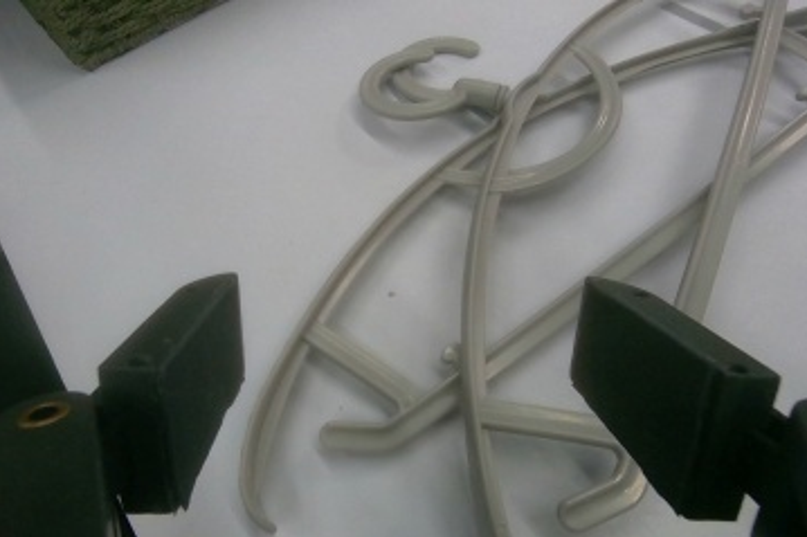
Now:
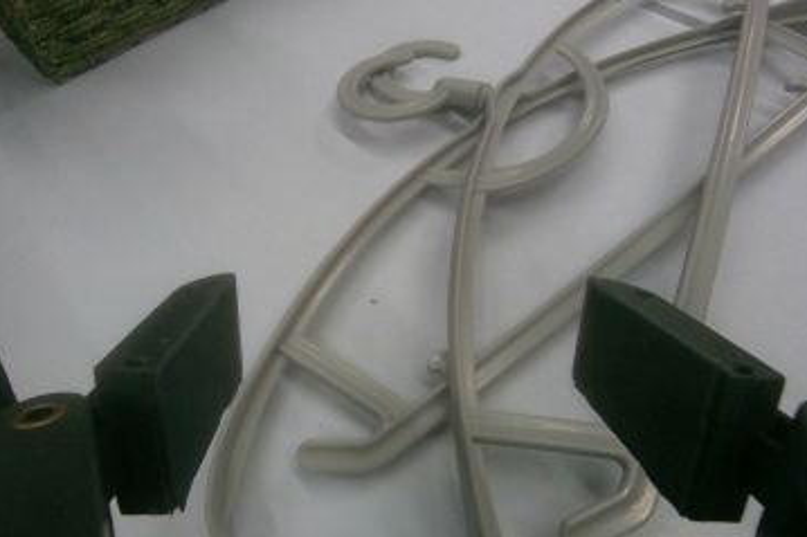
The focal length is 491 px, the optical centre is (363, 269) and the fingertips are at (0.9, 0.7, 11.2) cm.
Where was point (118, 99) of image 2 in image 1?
[145, 89]
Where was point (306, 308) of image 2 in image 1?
[329, 300]
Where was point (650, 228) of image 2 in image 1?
[657, 231]
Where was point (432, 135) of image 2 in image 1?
[451, 134]
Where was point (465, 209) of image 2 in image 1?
[480, 209]
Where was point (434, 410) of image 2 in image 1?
[447, 397]
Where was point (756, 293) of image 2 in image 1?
[753, 296]
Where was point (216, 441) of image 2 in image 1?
[249, 421]
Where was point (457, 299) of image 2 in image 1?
[471, 295]
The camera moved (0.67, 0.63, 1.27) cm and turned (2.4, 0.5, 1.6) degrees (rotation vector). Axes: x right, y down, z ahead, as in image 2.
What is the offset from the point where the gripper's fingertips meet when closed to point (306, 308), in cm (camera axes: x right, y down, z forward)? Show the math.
In image 1: (329, 300)
Lens distortion: small
Without the rotation = (329, 300) rotated by (-2.4, -0.5, -1.6) degrees = (326, 322)
Disparity in x = 326 - 306 = 20 px
Pixels from centre = 326 - 363 = -37 px
Depth = (focal length * move right - pixels from centre * move ahead) / disparity = (491 * 0.67 - (-37) * 1.27) / 20 = (328.97 - (-46.99)) / 20 = 375.96 / 20 = 18.8 cm
Right of the camera = (x - centre x) * depth / focal length = (306 - 363) * 18.8 / 491 = -2.2 cm
Down from the camera = (y - centre y) * depth / focal length = (308 - 269) * 18.8 / 491 = 1.5 cm
Offset = (right, down, depth) - fingertips = (-2.2, 1.5, 18.8) - (0.9, 0.7, 11.2) = (-3.1, 0.8, 7.6) cm
Would closing now pinch that exact spot? no
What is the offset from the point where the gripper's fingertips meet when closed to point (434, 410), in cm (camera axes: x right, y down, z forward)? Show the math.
In image 1: (447, 397)
Lens distortion: small
Without the rotation = (447, 397) rotated by (-2.4, -0.5, -1.6) degrees = (447, 417)
Disparity in x = 447 - 434 = 13 px
Pixels from centre = 447 - 363 = 84 px
Depth = (focal length * move right - pixels from centre * move ahead) / disparity = (491 * 0.67 - 84 * 1.27) / 13 = (328.97 - 106.68) / 13 = 222.29 / 13 = 17.1 cm
Right of the camera = (x - centre x) * depth / focal length = (434 - 363) * 17.1 / 491 = 2.5 cm
Down from the camera = (y - centre y) * depth / focal length = (410 - 269) * 17.1 / 491 = 4.9 cm
Offset = (right, down, depth) - fingertips = (2.5, 4.9, 17.1) - (0.9, 0.7, 11.2) = (1.6, 4.2, 5.9) cm
Would closing now pinch that exact spot? no
